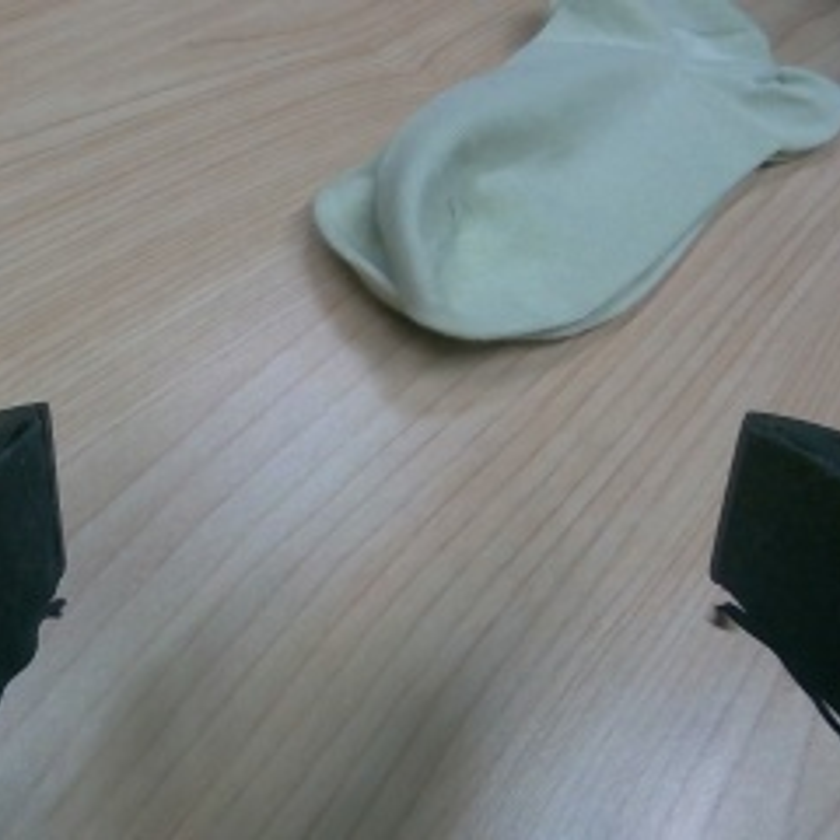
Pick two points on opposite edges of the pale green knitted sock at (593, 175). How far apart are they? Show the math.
Physical size ≈ 6.9 cm
Opposite edges: (505, 67), (669, 268)
Size in the image = sqrt((669 - 505)^2 + (268 - 67)^2) = 259 px
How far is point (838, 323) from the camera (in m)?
0.194
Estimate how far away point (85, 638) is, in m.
0.124
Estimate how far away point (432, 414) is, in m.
0.160
